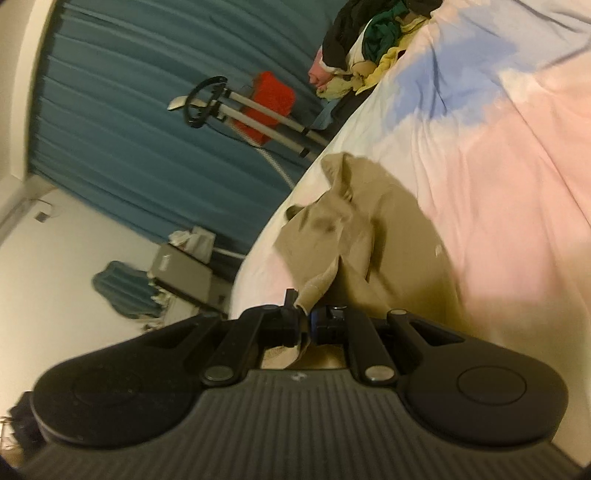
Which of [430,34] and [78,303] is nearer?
[430,34]

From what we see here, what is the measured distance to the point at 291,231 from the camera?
0.462 metres

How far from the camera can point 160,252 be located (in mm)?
1359

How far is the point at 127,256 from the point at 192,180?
30.17 inches

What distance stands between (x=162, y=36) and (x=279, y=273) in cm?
148.2

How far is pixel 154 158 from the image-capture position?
5.168 ft

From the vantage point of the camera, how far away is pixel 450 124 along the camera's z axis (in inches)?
11.86

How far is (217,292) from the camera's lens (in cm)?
158.4

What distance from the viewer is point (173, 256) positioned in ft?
4.638

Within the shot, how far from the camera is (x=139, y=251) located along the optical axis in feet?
5.938

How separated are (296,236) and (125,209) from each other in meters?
1.881

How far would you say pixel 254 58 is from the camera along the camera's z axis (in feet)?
4.165

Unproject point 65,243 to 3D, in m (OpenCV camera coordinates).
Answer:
(-1.695, 0.102, 1.439)

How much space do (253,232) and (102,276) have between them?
114.7 cm

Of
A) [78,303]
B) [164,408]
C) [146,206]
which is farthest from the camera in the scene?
[146,206]

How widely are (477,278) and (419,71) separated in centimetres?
34.8

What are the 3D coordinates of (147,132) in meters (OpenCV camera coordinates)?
(-0.968, -0.613, 1.466)

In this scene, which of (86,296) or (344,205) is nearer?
(344,205)

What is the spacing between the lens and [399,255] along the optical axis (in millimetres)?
289

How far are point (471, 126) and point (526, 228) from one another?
15.3 cm

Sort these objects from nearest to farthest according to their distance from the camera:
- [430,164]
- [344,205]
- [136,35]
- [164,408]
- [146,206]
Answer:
[164,408]
[430,164]
[344,205]
[136,35]
[146,206]

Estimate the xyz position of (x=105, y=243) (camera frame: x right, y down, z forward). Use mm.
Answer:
(-1444, 110, 1661)

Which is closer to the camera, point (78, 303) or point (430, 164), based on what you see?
point (430, 164)
